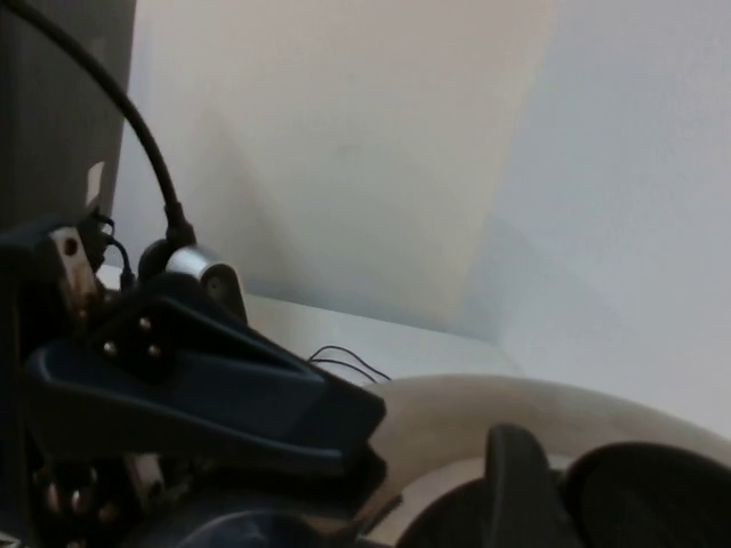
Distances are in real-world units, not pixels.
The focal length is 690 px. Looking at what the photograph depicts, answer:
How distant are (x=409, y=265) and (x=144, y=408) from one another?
3.590ft

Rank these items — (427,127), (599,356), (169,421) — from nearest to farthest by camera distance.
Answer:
1. (169,421)
2. (599,356)
3. (427,127)

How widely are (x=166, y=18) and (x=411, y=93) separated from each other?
1.239ft

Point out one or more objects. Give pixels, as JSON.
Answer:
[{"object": "knob", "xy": [651, 491]}, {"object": "lid", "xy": [503, 410]}]

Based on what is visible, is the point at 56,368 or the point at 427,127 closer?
the point at 56,368

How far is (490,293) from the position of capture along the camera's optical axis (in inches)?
47.31

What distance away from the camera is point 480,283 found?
4.067 ft

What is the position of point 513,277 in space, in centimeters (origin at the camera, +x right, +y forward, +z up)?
(24.5, 113.0, 1.8)

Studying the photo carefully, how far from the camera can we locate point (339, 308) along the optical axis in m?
1.25

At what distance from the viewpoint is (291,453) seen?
13.8 cm

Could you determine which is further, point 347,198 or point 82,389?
point 347,198

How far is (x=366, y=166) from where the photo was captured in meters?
1.14

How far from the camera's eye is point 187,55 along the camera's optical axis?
1017mm

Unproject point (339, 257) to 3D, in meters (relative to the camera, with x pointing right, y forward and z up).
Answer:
(-0.041, 1.203, 0.055)

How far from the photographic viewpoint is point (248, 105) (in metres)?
1.06

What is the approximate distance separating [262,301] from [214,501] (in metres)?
1.07

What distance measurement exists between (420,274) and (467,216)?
13.3cm

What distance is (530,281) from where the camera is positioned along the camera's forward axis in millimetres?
1078
